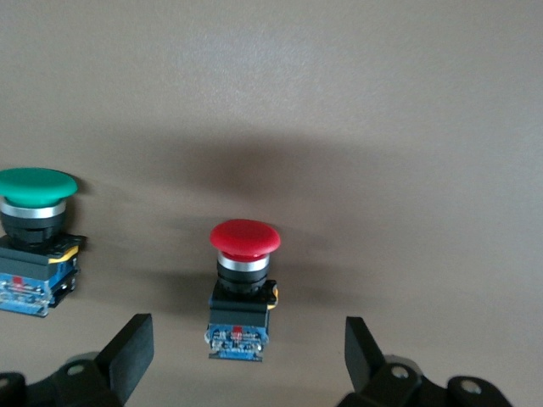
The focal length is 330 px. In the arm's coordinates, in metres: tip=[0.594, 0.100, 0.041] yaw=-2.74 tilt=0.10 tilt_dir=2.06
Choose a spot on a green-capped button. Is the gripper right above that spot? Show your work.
Green-capped button: pixel (35, 191)
Where the gripper would land: (253, 304)
Gap right in the picture ≈ -0.107 m
Gap up in the picture ≈ 0.066 m
Picture right, in the arm's axes = (cos(yaw), sin(yaw)) = (cos(-2.74), sin(-2.74)) = (-0.920, -0.391)
Picture up, in the arm's axes = (-sin(yaw), cos(yaw)) = (0.391, -0.920)
Move = gap right * picture right + gap up * picture up = -0.107 * (-0.920, -0.391) + 0.066 * (0.391, -0.920) = (0.124, -0.019) m
New position = tip + move = (0.594, 0.100) + (0.124, -0.019) = (0.718, 0.081) m
Distance to move = sqrt(0.124^2 + (-0.019)^2) = 0.125 m
Lined up (within 0.02 m)? 0.125 >= 0.02, so no
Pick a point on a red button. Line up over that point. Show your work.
Red button: pixel (244, 254)
Where the gripper would land: (253, 304)
Gap right in the picture ≈ -0.003 m
Gap up in the picture ≈ 0.033 m
Picture right, in the arm's axes = (cos(yaw), sin(yaw)) = (cos(-2.74), sin(-2.74)) = (-0.920, -0.391)
Picture up, in the arm's axes = (-sin(yaw), cos(yaw)) = (0.391, -0.920)
Move = gap right * picture right + gap up * picture up = -0.003 * (-0.920, -0.391) + 0.033 * (0.391, -0.920) = (0.016, -0.029) m
New position = tip + move = (0.594, 0.100) + (0.016, -0.029) = (0.610, 0.071) m
Distance to move = sqrt(0.016^2 + (-0.029)^2) = 0.033 m
Lined up before the move (within 0.02 m)? 0.033 >= 0.02, so no
